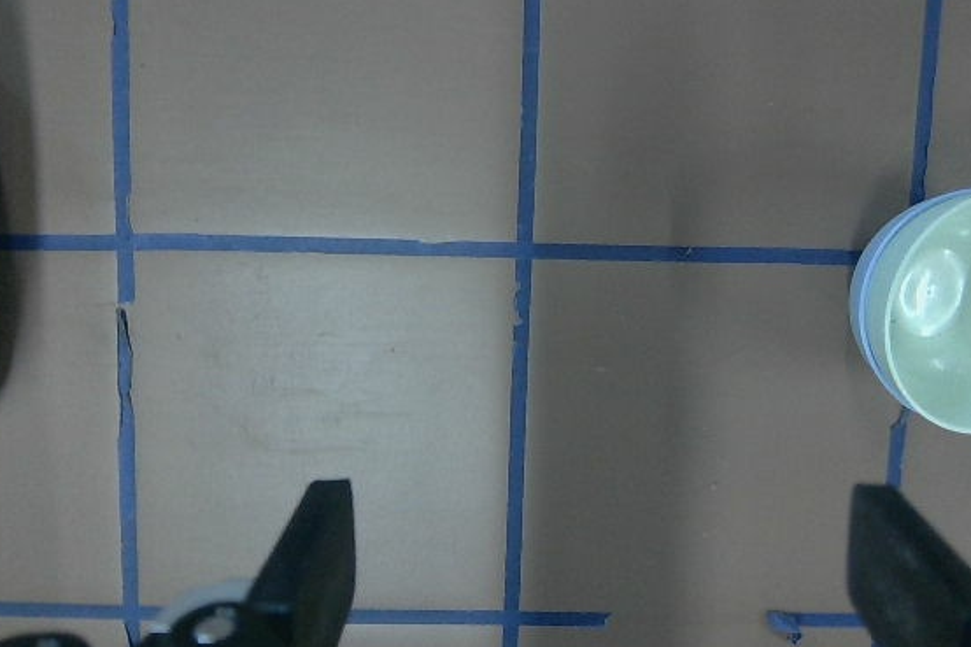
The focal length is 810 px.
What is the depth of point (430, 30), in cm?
48.0
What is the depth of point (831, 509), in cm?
51.6
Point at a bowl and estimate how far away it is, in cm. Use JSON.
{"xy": [959, 283], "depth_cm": 49.1}
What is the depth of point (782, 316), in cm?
50.2
